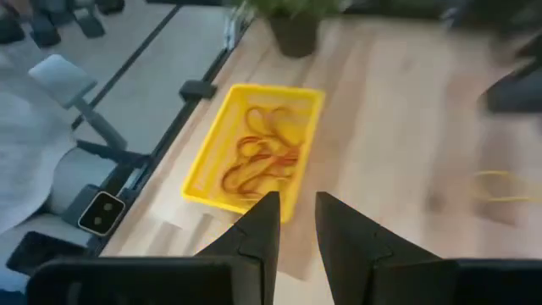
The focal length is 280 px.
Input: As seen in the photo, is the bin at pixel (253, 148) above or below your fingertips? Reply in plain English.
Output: In the photo, the bin at pixel (253, 148) is above the fingertips.
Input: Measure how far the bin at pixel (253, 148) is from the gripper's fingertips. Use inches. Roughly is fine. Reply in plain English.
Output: About 9 in straight-line.
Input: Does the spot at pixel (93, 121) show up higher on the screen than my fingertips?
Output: Yes.
